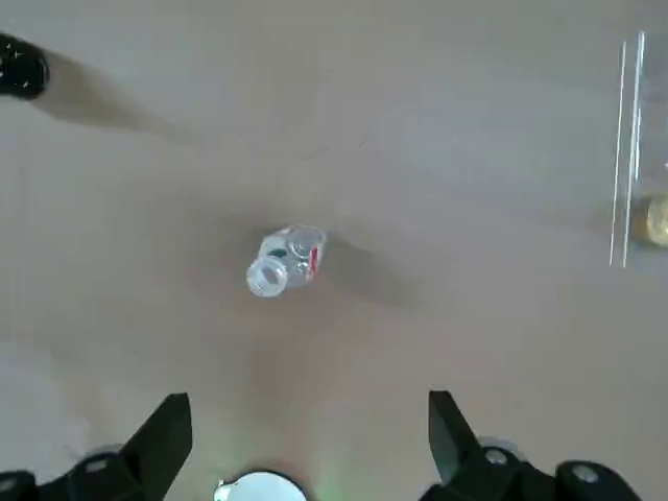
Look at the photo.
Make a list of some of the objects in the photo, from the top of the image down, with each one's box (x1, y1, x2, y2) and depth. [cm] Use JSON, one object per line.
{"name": "clear plastic container", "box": [610, 32, 668, 271], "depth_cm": 53.1}
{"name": "black bottle", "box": [0, 33, 49, 100], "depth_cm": 58.0}
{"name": "clear plastic bottle", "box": [246, 224, 327, 297], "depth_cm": 45.2}
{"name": "white round object", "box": [246, 256, 288, 297], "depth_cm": 42.1}

